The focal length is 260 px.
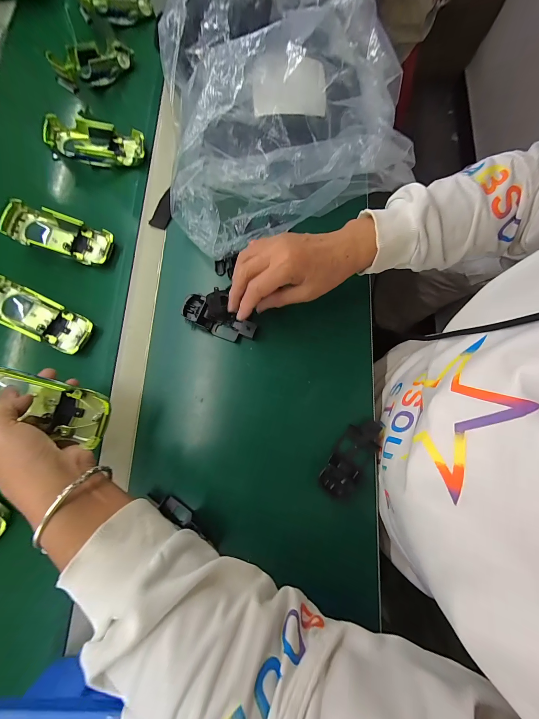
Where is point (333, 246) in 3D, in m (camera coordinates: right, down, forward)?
(0.066, -0.117, 0.270)

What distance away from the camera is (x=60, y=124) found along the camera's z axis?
1.301 feet

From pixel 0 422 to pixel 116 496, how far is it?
111mm

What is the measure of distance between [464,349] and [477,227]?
135 millimetres

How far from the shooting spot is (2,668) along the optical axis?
32.1cm

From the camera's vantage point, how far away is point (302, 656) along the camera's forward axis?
172 mm

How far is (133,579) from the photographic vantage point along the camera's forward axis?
0.558 ft

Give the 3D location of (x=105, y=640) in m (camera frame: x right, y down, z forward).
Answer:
(-0.099, 0.170, 0.158)

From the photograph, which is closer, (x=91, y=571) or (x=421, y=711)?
(x=421, y=711)

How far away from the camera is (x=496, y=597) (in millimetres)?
139

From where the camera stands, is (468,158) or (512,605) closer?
(512,605)

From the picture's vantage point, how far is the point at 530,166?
0.241 m

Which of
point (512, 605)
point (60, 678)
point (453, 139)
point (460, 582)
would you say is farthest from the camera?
point (453, 139)

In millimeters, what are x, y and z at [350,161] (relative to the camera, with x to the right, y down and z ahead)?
(101, -248, 326)

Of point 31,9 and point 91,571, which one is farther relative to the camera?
point 31,9

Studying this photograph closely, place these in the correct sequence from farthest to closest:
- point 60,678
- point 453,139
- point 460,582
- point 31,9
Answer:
point 453,139 > point 31,9 > point 60,678 > point 460,582

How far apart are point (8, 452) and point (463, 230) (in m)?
0.455

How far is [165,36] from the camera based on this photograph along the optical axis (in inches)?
13.20

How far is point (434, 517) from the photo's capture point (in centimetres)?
18.5

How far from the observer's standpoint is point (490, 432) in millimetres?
184

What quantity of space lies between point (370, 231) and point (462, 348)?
0.481ft

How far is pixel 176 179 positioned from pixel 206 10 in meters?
0.210

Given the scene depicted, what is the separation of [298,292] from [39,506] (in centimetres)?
28.3
